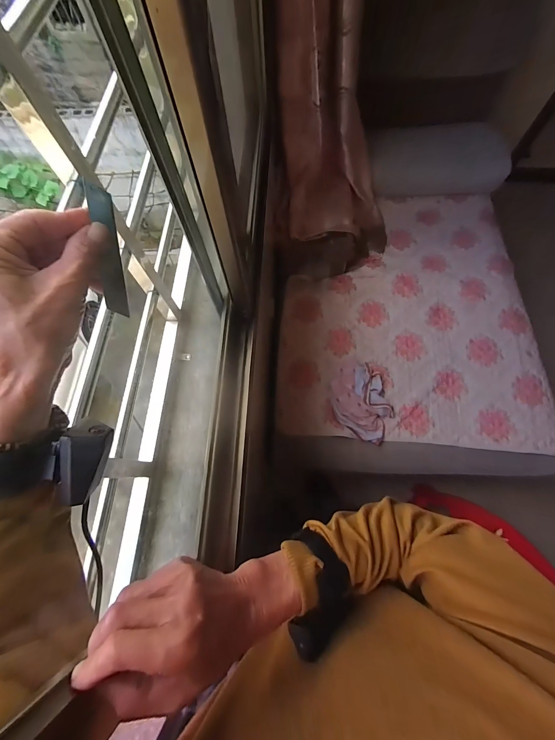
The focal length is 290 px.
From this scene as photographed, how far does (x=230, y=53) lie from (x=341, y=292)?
817 mm

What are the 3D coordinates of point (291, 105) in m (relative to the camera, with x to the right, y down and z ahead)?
(0.048, -0.920, 1.009)

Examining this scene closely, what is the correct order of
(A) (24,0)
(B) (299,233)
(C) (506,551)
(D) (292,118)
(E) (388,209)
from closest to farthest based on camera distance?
(C) (506,551) → (A) (24,0) → (D) (292,118) → (B) (299,233) → (E) (388,209)

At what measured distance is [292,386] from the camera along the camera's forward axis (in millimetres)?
1101

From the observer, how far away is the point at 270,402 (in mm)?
1163

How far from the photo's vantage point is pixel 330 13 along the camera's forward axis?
0.85m

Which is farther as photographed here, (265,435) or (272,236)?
(272,236)

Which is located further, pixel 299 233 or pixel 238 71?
pixel 299 233

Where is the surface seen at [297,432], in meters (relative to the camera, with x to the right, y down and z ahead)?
(0.074, 0.230, 1.059)

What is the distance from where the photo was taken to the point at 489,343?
117.9 centimetres

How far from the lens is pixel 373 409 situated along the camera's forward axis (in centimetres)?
103.5

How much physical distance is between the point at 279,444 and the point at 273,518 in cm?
25.4

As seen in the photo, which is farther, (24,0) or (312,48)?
(312,48)

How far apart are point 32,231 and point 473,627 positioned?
41.8cm

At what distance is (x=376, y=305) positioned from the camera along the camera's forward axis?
1270mm

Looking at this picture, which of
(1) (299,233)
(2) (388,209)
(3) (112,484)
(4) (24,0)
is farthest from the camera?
(2) (388,209)

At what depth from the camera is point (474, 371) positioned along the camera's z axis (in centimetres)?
114.0

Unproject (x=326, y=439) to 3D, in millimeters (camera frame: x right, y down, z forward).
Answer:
(182, 257, 1072)

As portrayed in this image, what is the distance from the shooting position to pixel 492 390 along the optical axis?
1117 millimetres

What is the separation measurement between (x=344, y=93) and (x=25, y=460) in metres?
1.38

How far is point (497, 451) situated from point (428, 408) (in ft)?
0.89

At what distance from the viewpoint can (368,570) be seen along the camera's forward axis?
11.83 inches

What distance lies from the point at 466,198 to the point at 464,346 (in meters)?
0.88
